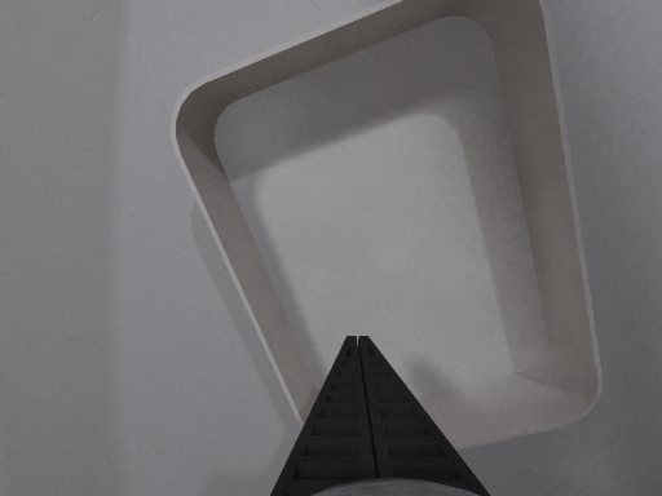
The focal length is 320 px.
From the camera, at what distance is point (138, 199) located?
0.211 metres

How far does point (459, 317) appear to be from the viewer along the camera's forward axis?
0.728ft

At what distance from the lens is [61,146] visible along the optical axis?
0.669 ft

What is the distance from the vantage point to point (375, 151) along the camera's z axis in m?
0.194

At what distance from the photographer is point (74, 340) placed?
244mm

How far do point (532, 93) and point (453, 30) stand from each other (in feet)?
0.186

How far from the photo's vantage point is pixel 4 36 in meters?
0.187

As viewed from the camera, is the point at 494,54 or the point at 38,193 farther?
the point at 38,193

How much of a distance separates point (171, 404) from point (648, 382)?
360mm

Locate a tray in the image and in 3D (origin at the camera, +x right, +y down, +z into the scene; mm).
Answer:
(406,209), at (48, -24, 203)

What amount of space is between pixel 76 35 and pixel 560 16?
0.270m

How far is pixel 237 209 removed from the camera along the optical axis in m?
0.201

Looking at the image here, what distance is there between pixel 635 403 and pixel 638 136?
7.62 inches

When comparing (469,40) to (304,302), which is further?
(304,302)

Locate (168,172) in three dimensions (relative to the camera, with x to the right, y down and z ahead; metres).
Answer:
(-0.104, -0.048, 0.206)

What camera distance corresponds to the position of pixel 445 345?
0.229 metres

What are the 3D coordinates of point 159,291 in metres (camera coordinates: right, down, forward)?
(-0.122, 0.031, 0.230)

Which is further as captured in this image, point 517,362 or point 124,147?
point 517,362
